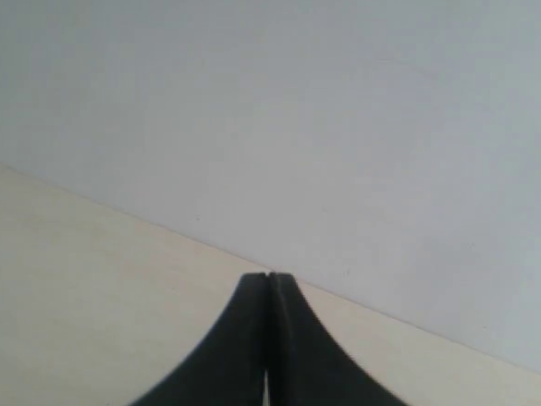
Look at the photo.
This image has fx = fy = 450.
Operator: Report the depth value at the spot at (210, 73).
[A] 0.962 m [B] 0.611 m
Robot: [B]
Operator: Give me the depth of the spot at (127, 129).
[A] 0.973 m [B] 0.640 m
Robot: [B]
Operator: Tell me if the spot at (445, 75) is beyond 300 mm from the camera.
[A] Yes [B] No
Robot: [A]
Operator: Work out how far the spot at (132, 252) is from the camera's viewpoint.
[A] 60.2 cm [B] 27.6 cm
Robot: [A]
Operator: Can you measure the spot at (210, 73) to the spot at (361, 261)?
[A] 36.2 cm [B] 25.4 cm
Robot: [A]
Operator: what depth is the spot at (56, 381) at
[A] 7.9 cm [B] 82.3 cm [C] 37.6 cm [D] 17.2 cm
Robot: [C]
